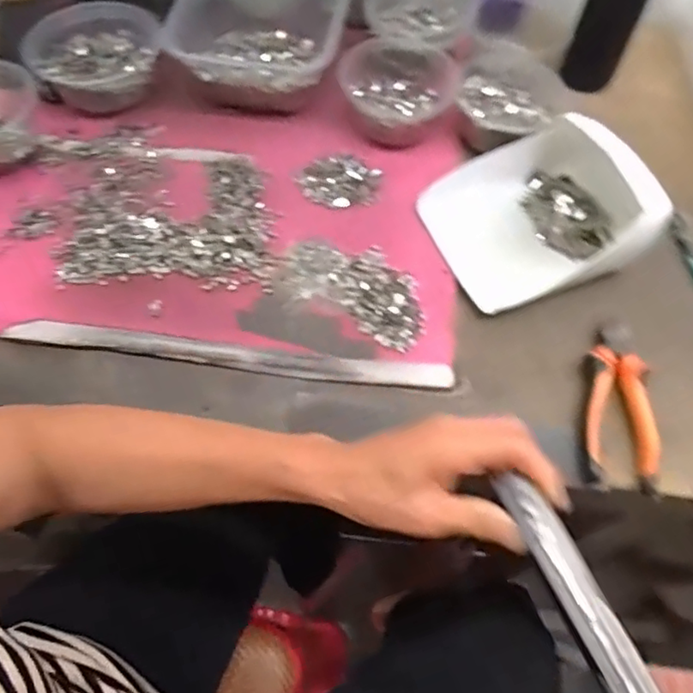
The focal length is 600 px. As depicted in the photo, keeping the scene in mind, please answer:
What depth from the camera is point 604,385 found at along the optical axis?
0.49m

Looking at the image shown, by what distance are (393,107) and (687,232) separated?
320 mm

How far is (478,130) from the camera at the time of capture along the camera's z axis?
616mm

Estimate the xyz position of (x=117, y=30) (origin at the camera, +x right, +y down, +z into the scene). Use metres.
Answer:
(-0.247, -0.341, 0.642)

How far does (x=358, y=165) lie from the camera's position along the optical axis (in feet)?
1.97

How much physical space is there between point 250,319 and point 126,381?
0.12 m

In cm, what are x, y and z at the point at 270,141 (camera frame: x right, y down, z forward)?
(-8.1, -21.8, 63.4)

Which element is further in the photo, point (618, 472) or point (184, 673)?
point (184, 673)

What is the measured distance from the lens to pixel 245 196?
0.58 meters

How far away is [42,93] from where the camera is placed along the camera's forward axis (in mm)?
625

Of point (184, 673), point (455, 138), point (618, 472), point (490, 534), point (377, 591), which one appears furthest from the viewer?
point (377, 591)

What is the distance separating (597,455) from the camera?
466 mm

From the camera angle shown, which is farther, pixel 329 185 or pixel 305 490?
pixel 329 185

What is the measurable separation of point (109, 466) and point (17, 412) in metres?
0.07

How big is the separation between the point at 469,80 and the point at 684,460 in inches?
16.53

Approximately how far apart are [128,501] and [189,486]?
0.04 m

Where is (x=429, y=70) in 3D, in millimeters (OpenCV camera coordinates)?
(87, -292, 634)

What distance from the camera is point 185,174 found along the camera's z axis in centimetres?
60.2

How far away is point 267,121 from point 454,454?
0.45 meters

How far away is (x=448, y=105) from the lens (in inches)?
23.58

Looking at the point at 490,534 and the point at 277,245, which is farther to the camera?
the point at 277,245

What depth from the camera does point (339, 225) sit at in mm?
567

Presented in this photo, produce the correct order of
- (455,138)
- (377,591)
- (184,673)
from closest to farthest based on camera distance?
(184,673), (455,138), (377,591)
